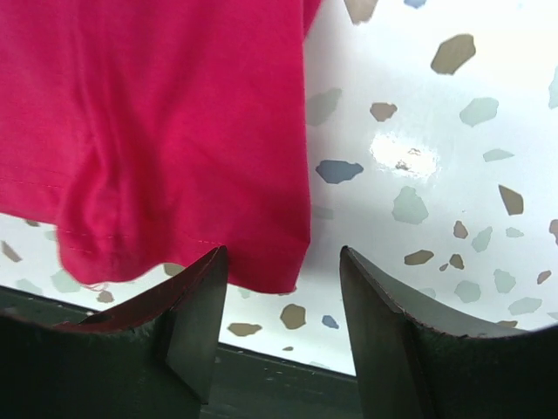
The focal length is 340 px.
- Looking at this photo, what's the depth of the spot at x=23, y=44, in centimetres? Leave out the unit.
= 12.9
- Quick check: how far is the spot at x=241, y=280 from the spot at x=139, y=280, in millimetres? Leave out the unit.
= 63
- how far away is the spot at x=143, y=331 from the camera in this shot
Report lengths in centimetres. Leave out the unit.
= 6.3
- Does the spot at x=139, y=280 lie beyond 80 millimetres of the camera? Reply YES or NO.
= YES
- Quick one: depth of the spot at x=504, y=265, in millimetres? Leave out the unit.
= 166
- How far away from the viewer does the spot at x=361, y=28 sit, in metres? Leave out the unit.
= 0.123
